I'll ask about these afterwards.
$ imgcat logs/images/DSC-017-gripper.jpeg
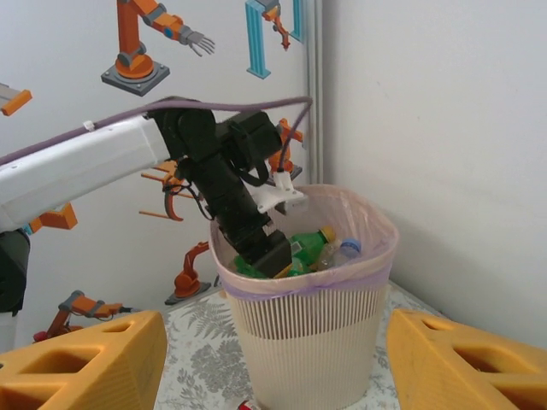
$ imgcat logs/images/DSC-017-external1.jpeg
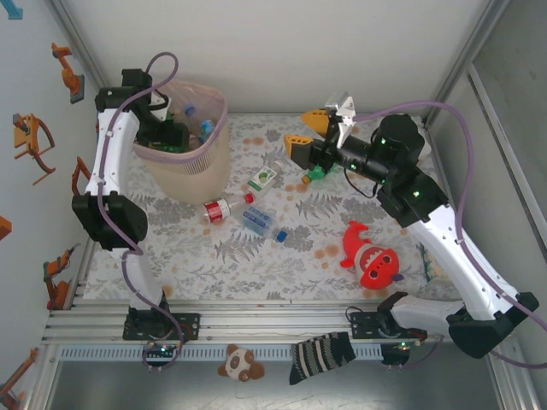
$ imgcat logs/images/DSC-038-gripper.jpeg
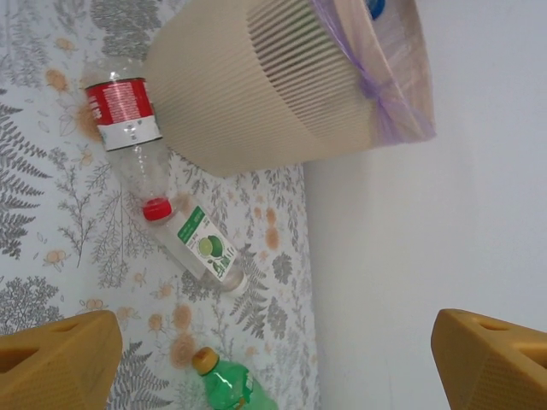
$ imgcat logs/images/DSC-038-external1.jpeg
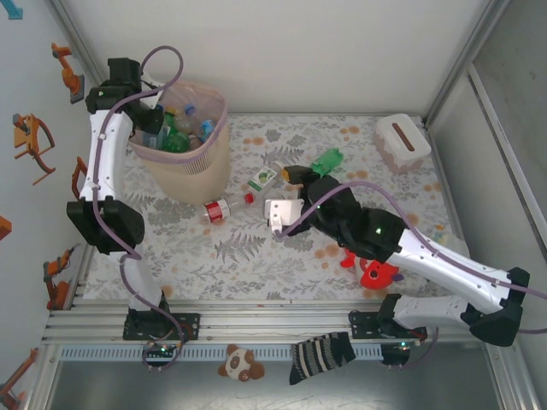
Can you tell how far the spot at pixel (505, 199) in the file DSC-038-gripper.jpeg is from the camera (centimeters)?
56.5 centimeters.
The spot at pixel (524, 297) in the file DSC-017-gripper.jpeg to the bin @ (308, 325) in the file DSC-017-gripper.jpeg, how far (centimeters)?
43.1 centimeters.
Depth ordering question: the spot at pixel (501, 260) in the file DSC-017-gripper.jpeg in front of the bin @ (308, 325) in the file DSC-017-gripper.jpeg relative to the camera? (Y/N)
N.
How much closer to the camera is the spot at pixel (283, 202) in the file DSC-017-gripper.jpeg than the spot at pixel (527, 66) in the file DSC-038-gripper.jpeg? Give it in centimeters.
9.3 centimeters.
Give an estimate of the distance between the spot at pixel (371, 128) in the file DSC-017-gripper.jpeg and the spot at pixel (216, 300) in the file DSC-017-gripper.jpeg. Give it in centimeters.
54.5 centimeters.
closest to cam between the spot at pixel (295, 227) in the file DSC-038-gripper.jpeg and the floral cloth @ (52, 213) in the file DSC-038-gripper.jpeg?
The floral cloth @ (52, 213) in the file DSC-038-gripper.jpeg.
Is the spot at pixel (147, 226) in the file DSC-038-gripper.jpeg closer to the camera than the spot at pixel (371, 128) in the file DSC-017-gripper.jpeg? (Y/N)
Y.
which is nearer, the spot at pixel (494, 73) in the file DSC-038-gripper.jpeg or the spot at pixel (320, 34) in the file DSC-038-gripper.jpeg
The spot at pixel (320, 34) in the file DSC-038-gripper.jpeg.
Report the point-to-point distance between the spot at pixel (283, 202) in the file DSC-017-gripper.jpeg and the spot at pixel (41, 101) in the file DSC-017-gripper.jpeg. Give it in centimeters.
46.0 centimeters.
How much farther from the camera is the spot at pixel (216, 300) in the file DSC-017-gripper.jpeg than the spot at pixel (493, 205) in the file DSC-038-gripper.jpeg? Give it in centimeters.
21.6 centimeters.
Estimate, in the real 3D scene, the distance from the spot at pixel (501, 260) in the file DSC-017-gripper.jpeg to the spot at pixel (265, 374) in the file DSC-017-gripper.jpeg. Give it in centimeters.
46.4 centimeters.
